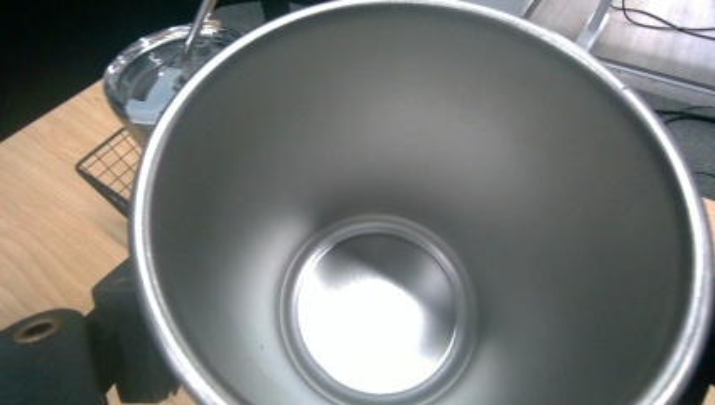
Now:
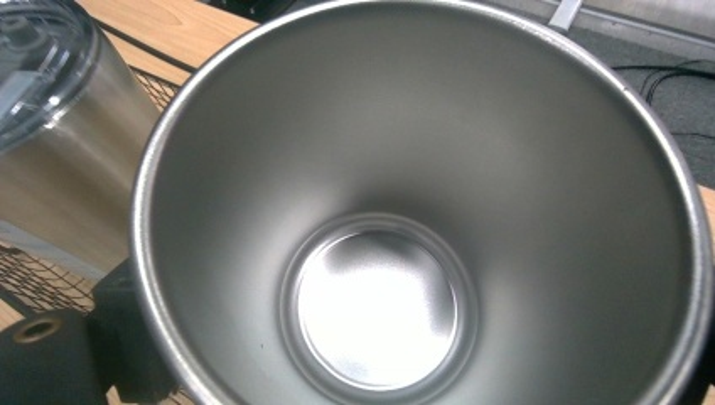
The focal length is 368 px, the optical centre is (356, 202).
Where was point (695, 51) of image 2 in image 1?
[697, 98]
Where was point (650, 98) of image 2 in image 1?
hidden
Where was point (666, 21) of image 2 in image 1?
[669, 70]
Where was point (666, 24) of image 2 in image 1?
[669, 73]
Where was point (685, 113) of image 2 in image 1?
[690, 154]
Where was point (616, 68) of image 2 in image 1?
hidden
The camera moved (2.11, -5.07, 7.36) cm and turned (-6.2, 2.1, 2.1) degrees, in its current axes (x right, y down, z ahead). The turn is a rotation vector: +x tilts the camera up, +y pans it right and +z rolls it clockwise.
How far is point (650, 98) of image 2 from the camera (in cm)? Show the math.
Same point in image 1: hidden, so can't triangulate
Depth ≈ 117.2 cm
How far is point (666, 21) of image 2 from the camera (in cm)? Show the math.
Same point in image 1: (669, 70)
Lens distortion: small
Without the rotation = (669, 70) rotated by (6.2, -2.1, -2.1) degrees = (655, 16)
Disparity in x = 655 − 666 = -11 px
Pixels from centre = 655 − 356 = 299 px
Depth = (focal length × move right − pixels from centre × move ahead) / disparity = (368 × 2.11 − 299 × 7.36) / (-11) = (776.48 − 2200.64) / (-11) = -1424.16 / (-11) = 129.5 cm
